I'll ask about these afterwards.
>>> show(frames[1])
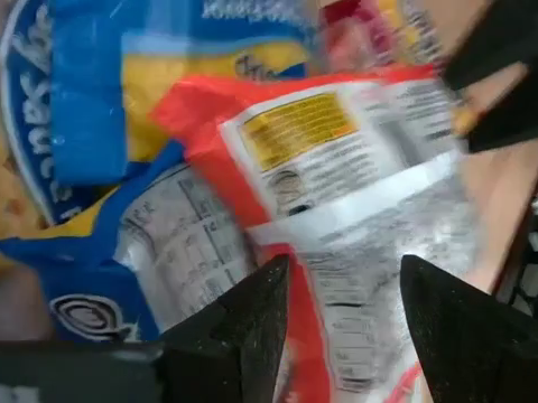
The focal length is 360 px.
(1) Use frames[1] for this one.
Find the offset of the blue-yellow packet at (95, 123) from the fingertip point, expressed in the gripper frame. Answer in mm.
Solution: 68 mm left, 43 mm up and 2 mm forward.
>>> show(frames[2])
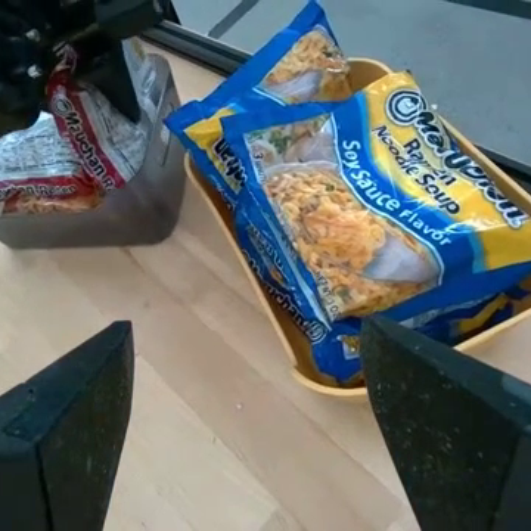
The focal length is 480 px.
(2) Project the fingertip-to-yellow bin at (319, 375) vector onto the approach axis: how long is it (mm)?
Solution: 113 mm.
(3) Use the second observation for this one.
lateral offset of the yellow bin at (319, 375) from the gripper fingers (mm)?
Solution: My estimate is 51 mm right.
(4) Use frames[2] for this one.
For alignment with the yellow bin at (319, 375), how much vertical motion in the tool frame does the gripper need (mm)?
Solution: I'd say 83 mm down.
